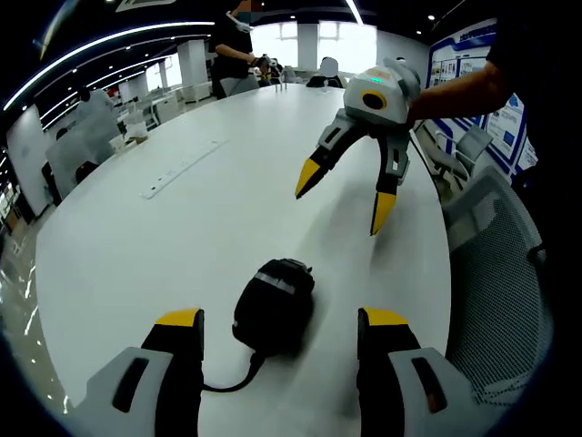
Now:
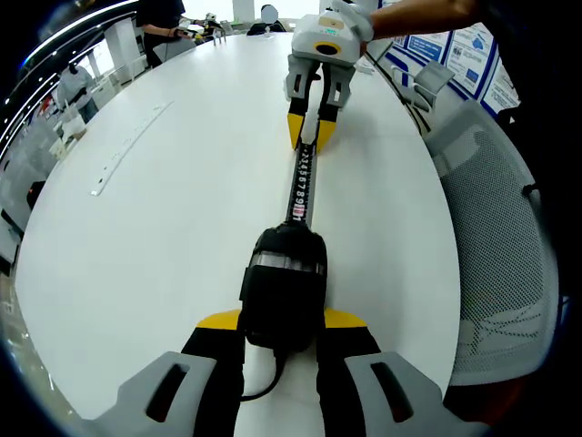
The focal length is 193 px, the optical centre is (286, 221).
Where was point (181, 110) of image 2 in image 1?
[236, 149]
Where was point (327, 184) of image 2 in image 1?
[341, 238]
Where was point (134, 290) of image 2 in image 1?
[160, 278]
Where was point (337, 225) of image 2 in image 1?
[340, 273]
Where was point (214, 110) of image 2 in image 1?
[264, 157]
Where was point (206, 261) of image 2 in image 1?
[228, 275]
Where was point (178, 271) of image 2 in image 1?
[203, 276]
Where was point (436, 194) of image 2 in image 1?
[443, 260]
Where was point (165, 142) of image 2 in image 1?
[218, 173]
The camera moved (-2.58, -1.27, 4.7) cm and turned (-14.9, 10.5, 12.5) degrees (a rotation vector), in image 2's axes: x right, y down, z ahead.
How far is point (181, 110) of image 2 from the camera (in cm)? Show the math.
Match in image 1: (236, 149)
Lens distortion: too large to triangulate
Depth ≈ 32.7 cm
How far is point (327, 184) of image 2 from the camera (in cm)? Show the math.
Match in image 1: (341, 238)
Lens distortion: small
Corrected for the turn = (341, 238) rotated by (14.9, -10.5, -12.5) degrees = (302, 180)
Parallax in x = 302 − 327 = -25 px
Pixels from centre = 302 − 286 = 16 px
Depth = (focal length × move right − pixels from centre × move ahead) / parallax = (193 × (-2.58) − 16 × 4.7) / (-25) = (-497.94 − 75.2) / (-25) = -573.14 / (-25) = 22.9 cm
